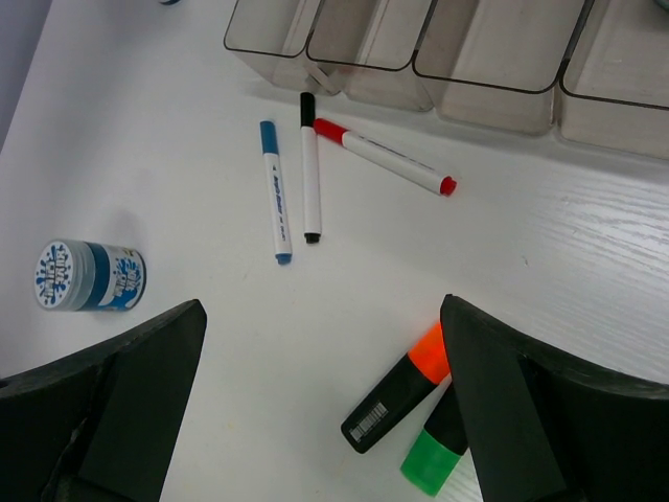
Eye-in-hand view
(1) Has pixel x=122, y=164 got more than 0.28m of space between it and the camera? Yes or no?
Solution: Yes.
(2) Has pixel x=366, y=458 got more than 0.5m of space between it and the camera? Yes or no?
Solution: No.
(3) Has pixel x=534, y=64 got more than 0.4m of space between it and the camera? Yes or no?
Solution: No.
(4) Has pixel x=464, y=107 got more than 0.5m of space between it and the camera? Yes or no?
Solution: No.
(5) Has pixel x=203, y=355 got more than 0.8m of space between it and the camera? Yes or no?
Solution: No.
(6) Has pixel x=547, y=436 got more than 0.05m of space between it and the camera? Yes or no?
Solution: Yes.
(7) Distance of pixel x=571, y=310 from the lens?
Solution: 0.234m.
